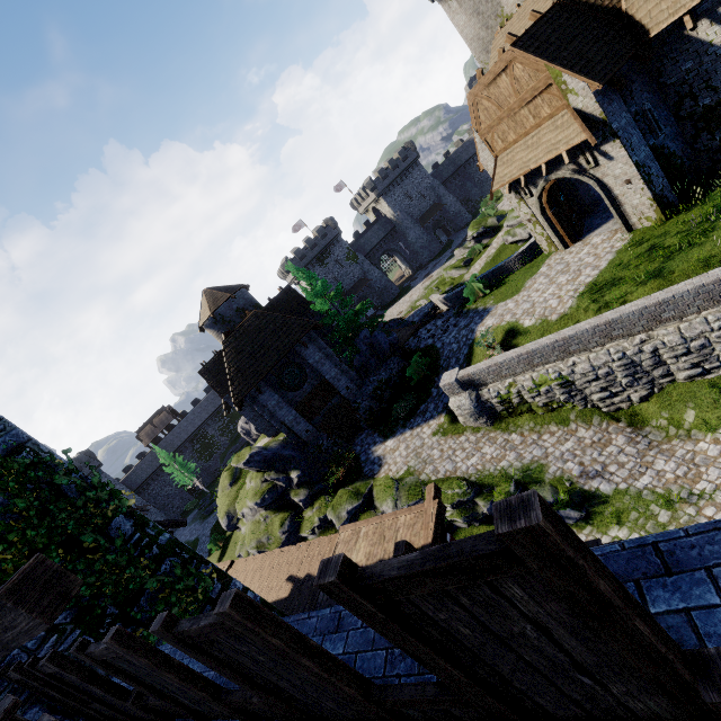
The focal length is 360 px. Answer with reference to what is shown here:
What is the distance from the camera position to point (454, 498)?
15852mm

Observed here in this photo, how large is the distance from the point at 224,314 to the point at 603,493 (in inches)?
1196

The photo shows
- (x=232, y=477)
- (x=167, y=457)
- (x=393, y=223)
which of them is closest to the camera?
(x=232, y=477)

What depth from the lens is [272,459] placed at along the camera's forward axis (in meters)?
22.9

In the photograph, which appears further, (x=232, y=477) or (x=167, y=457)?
(x=167, y=457)

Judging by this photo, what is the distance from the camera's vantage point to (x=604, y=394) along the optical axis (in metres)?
14.2

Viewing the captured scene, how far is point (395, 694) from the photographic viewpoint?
2289 millimetres

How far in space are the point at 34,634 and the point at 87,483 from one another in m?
6.67

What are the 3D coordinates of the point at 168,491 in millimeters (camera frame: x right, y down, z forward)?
(-31619, 21605, 59344)

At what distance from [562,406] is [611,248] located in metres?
7.39

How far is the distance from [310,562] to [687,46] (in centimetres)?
2222

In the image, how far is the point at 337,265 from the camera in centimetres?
6088

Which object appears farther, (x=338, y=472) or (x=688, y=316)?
(x=338, y=472)

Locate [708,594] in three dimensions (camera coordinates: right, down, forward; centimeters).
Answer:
(192, 129, 200)

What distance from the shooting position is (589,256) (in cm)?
1686

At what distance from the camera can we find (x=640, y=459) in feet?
42.1

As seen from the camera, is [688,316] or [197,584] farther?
[688,316]

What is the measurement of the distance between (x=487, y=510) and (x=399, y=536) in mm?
6501

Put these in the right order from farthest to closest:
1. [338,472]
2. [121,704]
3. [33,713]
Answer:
[338,472] > [33,713] > [121,704]

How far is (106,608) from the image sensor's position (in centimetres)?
703

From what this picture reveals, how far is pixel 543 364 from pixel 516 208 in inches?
375

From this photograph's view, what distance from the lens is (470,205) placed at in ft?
225

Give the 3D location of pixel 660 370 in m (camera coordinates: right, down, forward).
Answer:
(10.64, 0.34, 12.77)
